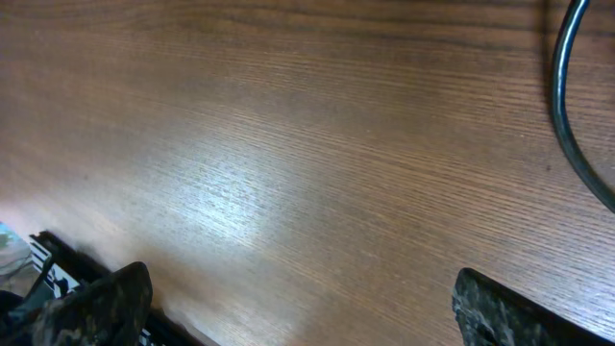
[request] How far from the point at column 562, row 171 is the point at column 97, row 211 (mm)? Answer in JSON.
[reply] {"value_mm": 473}
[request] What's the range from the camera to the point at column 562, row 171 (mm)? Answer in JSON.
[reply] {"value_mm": 145}
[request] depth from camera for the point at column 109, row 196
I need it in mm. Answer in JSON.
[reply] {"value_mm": 379}
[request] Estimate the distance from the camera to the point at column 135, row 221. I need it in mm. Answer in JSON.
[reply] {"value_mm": 359}
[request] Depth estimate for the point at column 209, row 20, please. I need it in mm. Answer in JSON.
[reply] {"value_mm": 241}
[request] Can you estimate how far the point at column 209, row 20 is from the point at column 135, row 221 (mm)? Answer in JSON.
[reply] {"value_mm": 244}
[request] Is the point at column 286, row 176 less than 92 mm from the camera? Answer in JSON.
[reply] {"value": false}
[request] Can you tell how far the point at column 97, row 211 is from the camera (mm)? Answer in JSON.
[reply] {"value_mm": 405}
